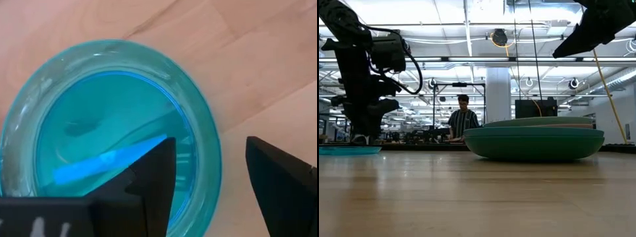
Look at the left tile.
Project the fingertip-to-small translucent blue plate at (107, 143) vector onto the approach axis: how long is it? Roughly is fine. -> For the fingertips to be even with the small translucent blue plate at (107, 143), the arm must advance 49 millimetres.
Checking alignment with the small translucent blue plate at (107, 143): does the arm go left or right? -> The side of the gripper that the small translucent blue plate at (107, 143) is on is the left.
